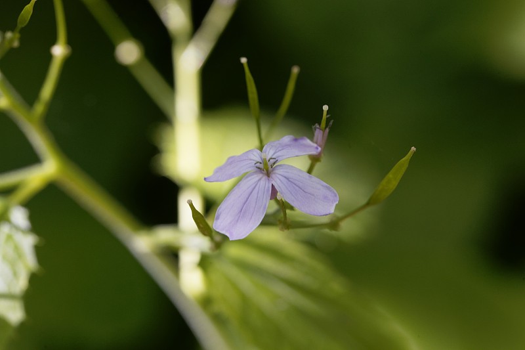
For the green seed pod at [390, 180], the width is 3 millimetres.
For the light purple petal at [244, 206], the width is 7 millimetres.
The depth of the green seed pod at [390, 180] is 163 millimetres.
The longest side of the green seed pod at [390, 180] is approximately 13 millimetres.
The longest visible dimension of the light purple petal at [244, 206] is 13 millimetres.
